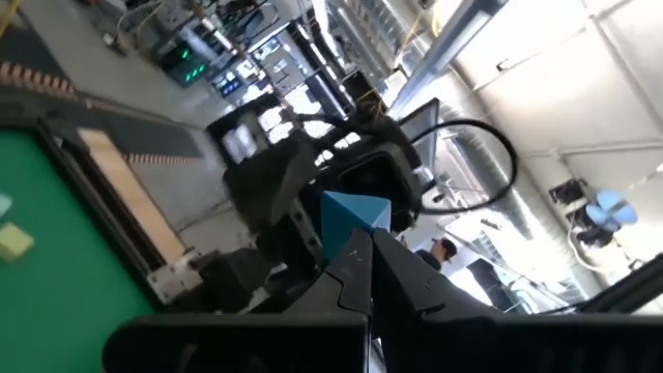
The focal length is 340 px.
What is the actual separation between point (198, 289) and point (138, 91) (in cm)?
325.1

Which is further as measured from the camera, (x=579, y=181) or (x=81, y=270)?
(x=579, y=181)

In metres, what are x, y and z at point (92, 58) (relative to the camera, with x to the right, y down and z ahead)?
(-1.991, -1.084, 2.738)

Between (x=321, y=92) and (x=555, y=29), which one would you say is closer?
(x=555, y=29)

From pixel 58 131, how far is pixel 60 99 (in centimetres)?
203.6

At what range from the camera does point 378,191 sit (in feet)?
0.826

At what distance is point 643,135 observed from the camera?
2.443 m

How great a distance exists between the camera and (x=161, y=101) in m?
3.508

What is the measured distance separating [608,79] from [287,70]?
378.2 cm

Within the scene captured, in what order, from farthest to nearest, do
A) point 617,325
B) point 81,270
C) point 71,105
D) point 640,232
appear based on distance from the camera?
point 640,232
point 71,105
point 81,270
point 617,325

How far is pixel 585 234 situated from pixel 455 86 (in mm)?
2035

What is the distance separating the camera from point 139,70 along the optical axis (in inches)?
135.66

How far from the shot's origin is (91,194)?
0.523m

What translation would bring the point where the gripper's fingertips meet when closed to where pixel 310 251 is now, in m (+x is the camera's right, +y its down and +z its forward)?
(-0.027, 0.023, 0.123)

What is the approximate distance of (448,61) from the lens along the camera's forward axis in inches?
103.88

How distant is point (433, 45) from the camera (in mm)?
2598

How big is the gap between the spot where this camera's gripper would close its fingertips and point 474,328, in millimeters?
70

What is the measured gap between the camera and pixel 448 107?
3880 millimetres

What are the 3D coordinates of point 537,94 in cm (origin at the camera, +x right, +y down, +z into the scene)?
(187.9, -88.2, 308.4)

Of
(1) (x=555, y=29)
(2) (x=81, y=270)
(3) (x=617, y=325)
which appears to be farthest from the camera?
(1) (x=555, y=29)

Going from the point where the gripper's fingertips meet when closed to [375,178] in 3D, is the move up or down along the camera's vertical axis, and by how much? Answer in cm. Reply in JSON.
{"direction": "up", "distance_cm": 2.7}

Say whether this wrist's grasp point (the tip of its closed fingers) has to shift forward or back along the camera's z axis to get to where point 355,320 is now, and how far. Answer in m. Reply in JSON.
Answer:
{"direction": "back", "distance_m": 0.074}

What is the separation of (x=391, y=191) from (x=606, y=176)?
365.5cm

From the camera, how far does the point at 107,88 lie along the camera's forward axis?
104.41 inches

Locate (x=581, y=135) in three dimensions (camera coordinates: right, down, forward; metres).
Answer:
(2.192, -0.485, 2.945)

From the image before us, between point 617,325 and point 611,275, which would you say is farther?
point 611,275

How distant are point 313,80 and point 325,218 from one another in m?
5.041
